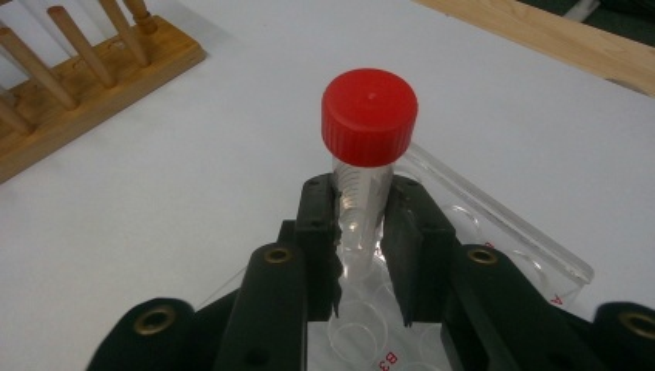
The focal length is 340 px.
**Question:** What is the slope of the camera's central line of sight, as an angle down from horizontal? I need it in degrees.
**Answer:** About 57°

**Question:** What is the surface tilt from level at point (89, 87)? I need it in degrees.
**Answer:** About 2°

